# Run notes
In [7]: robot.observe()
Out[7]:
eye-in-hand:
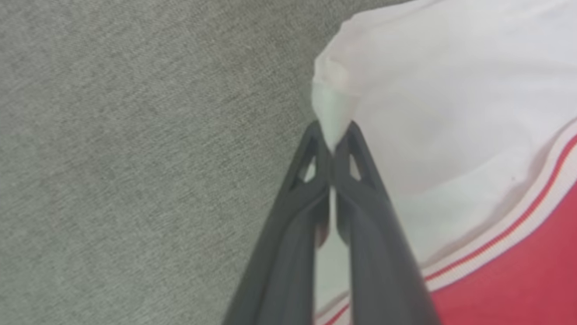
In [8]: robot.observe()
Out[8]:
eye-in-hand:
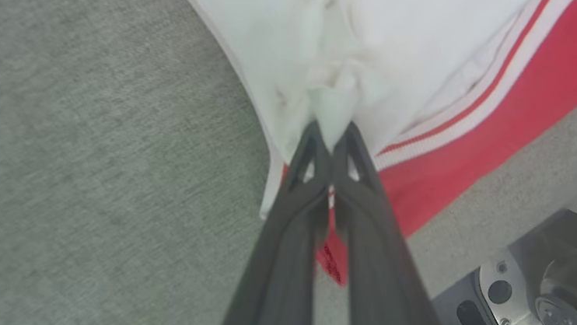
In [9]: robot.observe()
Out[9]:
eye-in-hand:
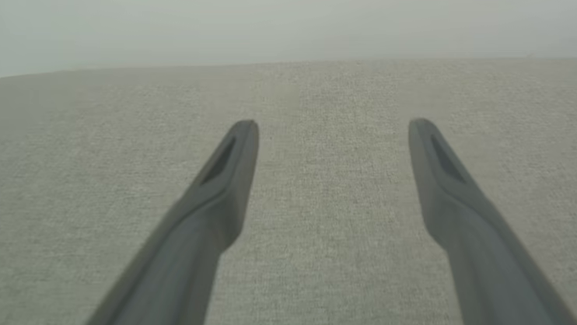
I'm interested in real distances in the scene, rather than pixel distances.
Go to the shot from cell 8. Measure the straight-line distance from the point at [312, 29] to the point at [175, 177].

0.070 m

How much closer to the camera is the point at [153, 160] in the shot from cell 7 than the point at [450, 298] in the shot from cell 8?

0.266 m

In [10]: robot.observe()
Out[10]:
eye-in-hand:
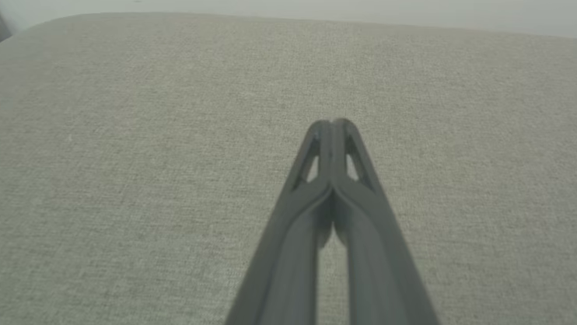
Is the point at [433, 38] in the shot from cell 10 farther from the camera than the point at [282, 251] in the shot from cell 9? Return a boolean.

true

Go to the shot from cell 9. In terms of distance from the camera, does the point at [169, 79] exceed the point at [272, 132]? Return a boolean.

true

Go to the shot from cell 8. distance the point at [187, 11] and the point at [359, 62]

0.059 m

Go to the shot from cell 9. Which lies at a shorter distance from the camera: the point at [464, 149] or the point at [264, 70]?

the point at [464, 149]

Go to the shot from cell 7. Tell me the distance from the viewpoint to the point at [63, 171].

0.162 m

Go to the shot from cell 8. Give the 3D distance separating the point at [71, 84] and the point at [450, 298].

0.422 m

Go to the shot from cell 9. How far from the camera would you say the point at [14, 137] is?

0.333 m

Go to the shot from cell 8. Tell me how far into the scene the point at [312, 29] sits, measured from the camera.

0.122 m

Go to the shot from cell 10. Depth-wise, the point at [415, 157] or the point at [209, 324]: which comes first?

the point at [209, 324]

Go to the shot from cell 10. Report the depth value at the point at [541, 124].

0.270 m

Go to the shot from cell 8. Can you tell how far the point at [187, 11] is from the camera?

0.126 m

